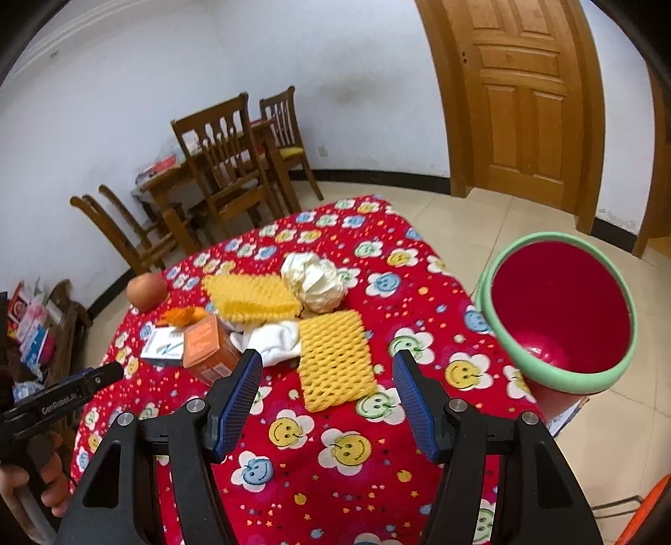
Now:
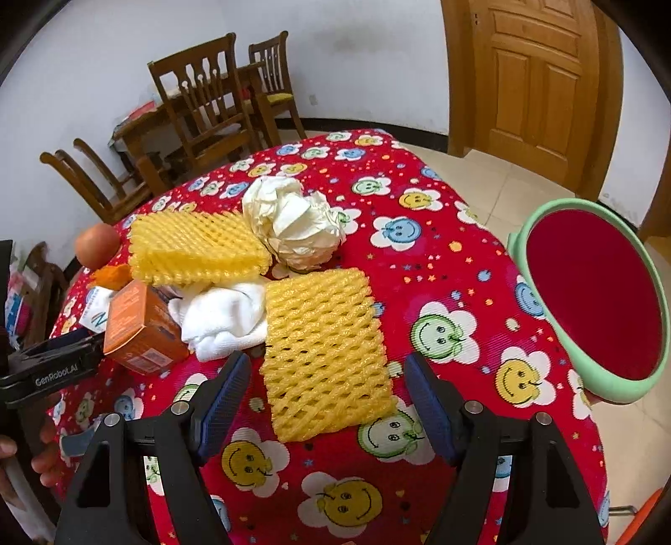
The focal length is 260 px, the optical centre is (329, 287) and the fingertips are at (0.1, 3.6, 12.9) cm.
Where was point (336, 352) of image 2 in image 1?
[341, 358]
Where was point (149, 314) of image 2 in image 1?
[220, 340]
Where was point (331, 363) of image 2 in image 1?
[338, 365]
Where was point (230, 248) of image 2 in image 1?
[276, 299]
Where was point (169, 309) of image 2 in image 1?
[231, 338]
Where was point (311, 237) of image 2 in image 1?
[325, 292]
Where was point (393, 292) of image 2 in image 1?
[378, 323]
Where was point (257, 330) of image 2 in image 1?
[295, 347]
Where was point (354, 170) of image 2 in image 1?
[356, 236]
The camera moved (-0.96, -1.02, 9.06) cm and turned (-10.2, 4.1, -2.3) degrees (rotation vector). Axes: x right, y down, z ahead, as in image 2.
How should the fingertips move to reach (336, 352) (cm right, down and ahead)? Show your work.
Match in image 1: (341, 358)
Lens distortion: small
Without the rotation = (341, 358) rotated by (10.2, -4.1, 2.3) degrees = (320, 310)
Disparity in y = 310 − 352 = -42 px
Pixels from centre = 310 − 287 = 23 px
Depth = (focal length × move down − pixels from centre × move ahead) ÷ disparity = (260 × (-1.02) − 23 × 9.06) ÷ (-42) = (-265.2 − 208.38) ÷ (-42) = -473.58 ÷ (-42) = 11.3 cm
Right of the camera = (x − centre x) × depth ÷ focal length = (336 − 329) × 11.3 ÷ 260 = 0.3 cm
Down from the camera = (y − centre y) × depth ÷ focal length = (352 − 287) × 11.3 ÷ 260 = 2.8 cm
Offset = (right, down, depth) − fingertips = (0.3, 2.8, 11.3) − (0.1, 3.6, 12.9) = (0.2, -0.8, -1.6) cm
Is that point where the fingertips would close? maybe
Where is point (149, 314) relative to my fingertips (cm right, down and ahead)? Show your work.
Match in image 1: (220, 340)
Lens distortion: too large to triangulate
Depth by eye ≈ 12.5 cm
Right of the camera ≈ -10.6 cm
Down from the camera ≈ 1.6 cm
Offset = (right, down, depth) − fingertips = (-10.6, 1.6, 12.5) − (0.1, 3.6, 12.9) = (-10.7, -2.0, -0.4) cm
Is that point where the fingertips would close? no
